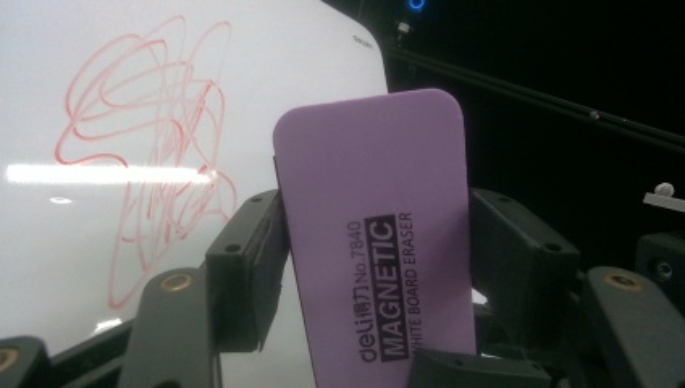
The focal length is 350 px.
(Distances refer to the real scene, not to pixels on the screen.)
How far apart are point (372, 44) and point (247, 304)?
1.058 feet

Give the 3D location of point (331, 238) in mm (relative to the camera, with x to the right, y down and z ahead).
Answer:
(-3, 11, 91)

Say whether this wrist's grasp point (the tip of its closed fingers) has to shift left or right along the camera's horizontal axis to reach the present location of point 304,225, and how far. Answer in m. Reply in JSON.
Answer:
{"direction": "left", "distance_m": 0.019}

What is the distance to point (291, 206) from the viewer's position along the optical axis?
0.091 meters

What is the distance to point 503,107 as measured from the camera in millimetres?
919

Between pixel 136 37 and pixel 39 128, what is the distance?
64mm

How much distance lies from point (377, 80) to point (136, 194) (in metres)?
0.242

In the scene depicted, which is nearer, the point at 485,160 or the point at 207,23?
the point at 207,23

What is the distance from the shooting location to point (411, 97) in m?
0.087

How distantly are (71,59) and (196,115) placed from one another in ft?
0.183

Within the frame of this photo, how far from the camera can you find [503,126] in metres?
0.927

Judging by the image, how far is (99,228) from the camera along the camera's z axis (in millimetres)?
144

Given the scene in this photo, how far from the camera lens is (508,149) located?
0.930m

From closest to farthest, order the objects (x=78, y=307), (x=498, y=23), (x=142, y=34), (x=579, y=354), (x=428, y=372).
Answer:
1. (x=579, y=354)
2. (x=428, y=372)
3. (x=78, y=307)
4. (x=142, y=34)
5. (x=498, y=23)

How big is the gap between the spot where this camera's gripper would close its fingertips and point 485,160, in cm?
93.0

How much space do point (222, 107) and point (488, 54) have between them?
2.945 ft

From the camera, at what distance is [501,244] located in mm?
77

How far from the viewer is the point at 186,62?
0.189m

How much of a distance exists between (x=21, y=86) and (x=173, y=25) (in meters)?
0.079

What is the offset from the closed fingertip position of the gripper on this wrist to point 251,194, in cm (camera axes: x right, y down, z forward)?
(-6.2, -0.7, 8.9)

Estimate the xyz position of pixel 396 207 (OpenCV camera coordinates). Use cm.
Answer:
(1.4, 0.3, 9.0)

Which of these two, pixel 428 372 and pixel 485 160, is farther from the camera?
pixel 485 160

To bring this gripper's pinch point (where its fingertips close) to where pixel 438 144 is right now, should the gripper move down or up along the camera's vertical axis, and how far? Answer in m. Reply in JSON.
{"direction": "up", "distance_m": 0.020}

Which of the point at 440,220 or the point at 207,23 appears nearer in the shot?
the point at 440,220

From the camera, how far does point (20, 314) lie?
122mm

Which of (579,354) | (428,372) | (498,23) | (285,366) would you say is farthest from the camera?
(498,23)

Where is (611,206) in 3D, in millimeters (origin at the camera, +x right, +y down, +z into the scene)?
(660, 29, 855)
